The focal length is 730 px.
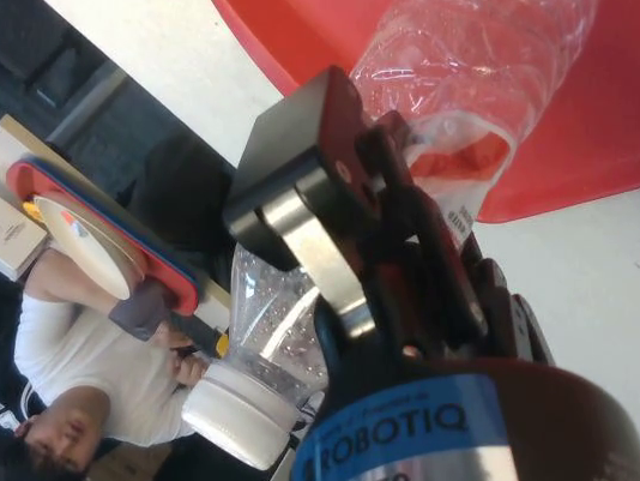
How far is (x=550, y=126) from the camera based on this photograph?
39.3cm

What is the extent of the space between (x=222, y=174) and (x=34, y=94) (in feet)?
1.55

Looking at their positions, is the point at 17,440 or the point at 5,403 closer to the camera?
the point at 17,440

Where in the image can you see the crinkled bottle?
(483, 46)

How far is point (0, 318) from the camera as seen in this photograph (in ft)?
10.98

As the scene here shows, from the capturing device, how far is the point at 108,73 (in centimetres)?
153.2

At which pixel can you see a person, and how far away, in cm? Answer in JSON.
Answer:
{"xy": [76, 358], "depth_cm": 188.1}

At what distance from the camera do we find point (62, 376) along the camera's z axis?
6.140 ft

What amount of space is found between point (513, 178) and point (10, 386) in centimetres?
189.1

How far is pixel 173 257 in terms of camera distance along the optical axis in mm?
1231

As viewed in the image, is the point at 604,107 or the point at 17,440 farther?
the point at 17,440

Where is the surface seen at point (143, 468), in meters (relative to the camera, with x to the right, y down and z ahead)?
(-0.811, 1.046, 3.332)

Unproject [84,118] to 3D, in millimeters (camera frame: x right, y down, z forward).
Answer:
(-459, -238, 1437)

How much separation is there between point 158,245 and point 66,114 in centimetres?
66.0

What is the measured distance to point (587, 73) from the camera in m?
0.35

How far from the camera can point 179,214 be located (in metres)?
1.73

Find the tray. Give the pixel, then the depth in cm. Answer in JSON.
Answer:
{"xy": [627, 94], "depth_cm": 34.8}

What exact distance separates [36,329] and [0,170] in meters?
0.57

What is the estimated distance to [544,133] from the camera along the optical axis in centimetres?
40.0

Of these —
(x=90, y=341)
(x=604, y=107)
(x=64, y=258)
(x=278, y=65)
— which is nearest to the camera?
(x=604, y=107)
